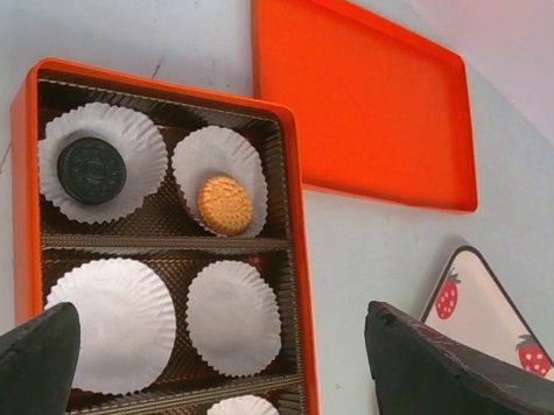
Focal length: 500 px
(1) Sorting detections by x descending, would the orange box seen at (81, 77) come before or after an object sitting exactly at the image centre?
Solution: After.
(2) To tow the strawberry-print tray seen at (472, 315) further from the centre of the photo, which side of it should the rope be tied to, right or left?
Solution: Right.
